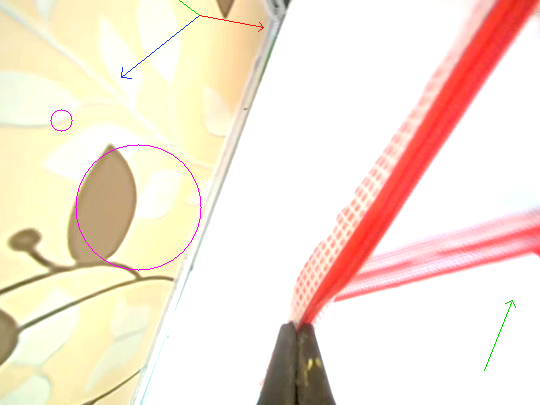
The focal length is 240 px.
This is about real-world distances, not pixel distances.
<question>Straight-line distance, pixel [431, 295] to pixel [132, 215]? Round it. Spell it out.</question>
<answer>thirty centimetres</answer>
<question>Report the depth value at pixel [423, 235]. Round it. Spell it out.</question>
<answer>nineteen centimetres</answer>
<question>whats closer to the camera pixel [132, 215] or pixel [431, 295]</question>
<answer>pixel [431, 295]</answer>
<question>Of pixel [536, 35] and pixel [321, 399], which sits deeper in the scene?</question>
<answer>pixel [536, 35]</answer>
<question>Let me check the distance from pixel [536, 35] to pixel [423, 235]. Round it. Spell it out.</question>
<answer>twenty centimetres</answer>
